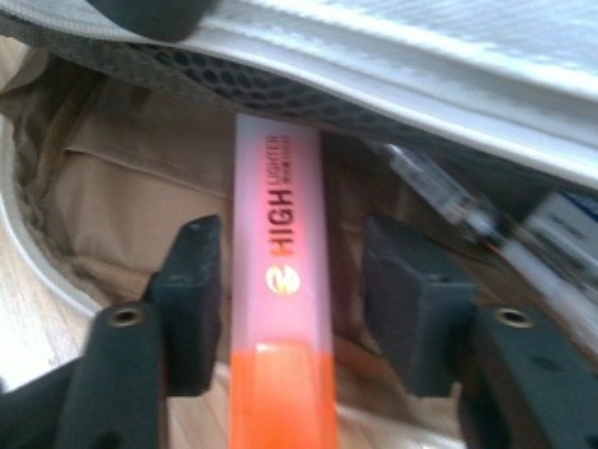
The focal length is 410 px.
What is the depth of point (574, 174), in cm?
6.1
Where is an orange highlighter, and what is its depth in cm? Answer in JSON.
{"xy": [281, 350], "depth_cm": 7.8}
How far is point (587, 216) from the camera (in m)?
0.10
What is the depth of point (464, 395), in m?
0.07
